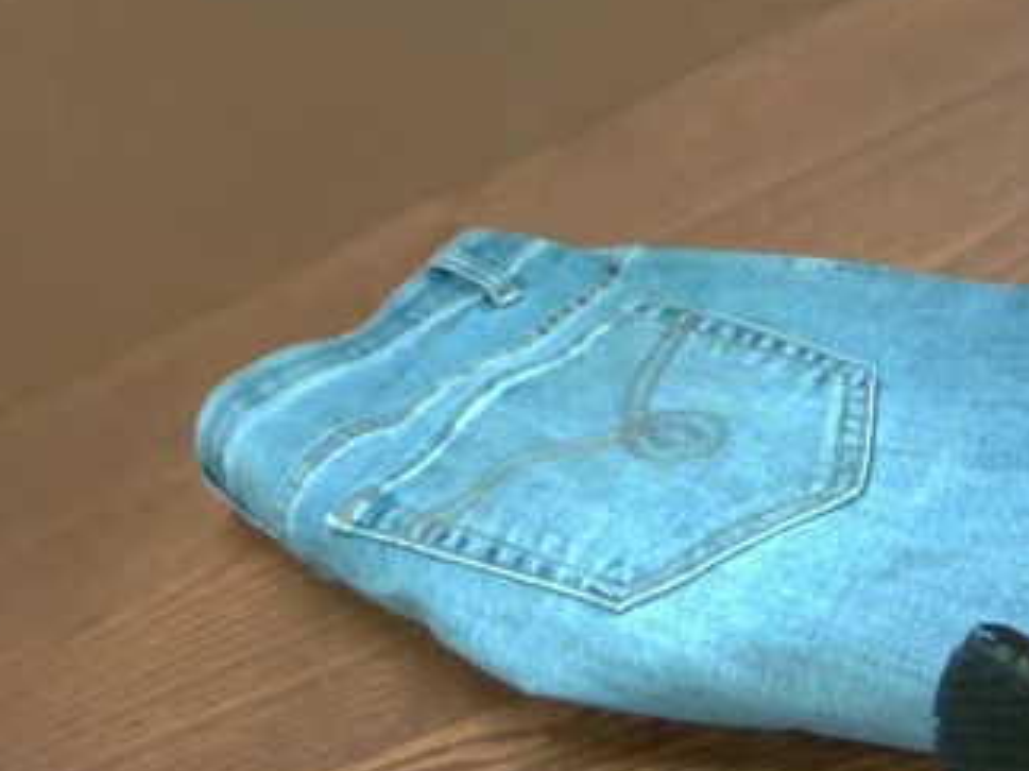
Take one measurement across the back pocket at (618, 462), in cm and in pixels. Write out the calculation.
Physical span ≈ 13.2 cm
Endpoints: (438, 553), (837, 353)
Apparent span = √((837 - 438)² + (553 - 353)²) = 446 px
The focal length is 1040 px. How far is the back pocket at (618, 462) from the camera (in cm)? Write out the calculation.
Distance = focal length × physical span / apparent span = 1040 × 13.2 / 446 = 30.8 cm
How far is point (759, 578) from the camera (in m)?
0.246
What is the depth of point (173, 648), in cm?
39.7
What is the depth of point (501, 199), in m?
0.576
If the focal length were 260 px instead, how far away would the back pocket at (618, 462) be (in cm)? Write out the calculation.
Distance = focal length × physical span / apparent span = 260 × 13.2 / 446 = 7.7 cm
